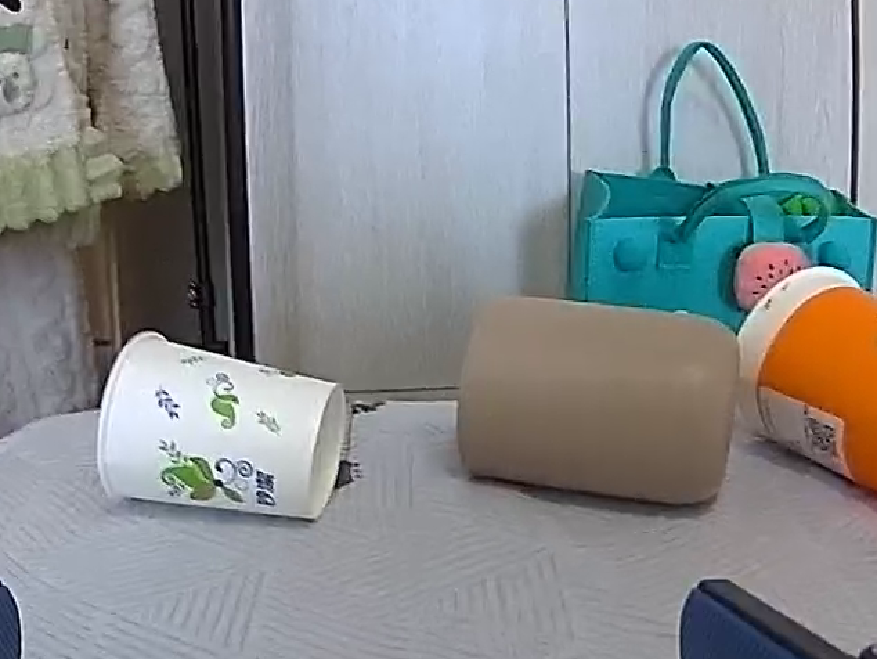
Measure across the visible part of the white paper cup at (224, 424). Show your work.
Physical size: about 5.7 cm
Edges: (214, 509), (233, 358)
Apparent size = sqrt((233 - 214)^2 + (509 - 358)^2) = 152 px
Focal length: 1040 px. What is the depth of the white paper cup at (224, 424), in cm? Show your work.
Depth = focal length * physical size / apparent size = 1040 * 5.7 / 152 = 39.0 cm
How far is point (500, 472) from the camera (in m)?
0.411
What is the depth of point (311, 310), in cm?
111.1
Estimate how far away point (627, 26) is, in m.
1.043
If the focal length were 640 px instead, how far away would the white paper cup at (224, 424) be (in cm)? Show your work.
Depth = focal length * physical size / apparent size = 640 * 5.7 / 152 = 24.0 cm
